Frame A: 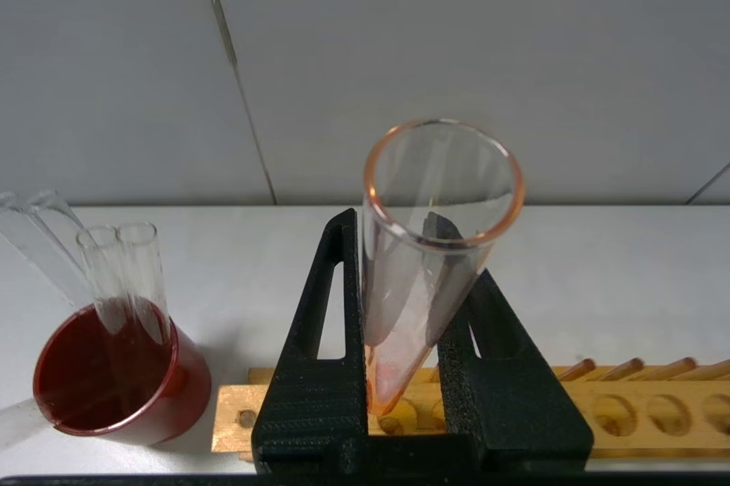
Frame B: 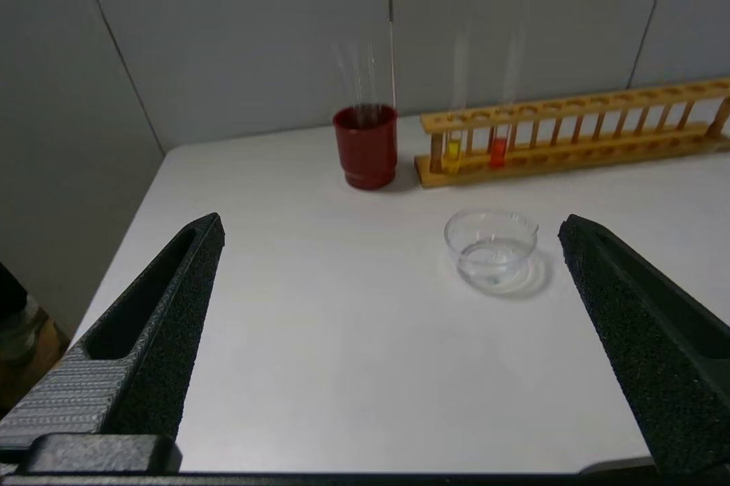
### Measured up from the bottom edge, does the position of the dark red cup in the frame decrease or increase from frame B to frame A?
decrease

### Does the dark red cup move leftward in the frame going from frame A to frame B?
no

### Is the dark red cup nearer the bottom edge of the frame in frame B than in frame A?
no

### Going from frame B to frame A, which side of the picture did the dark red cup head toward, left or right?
left

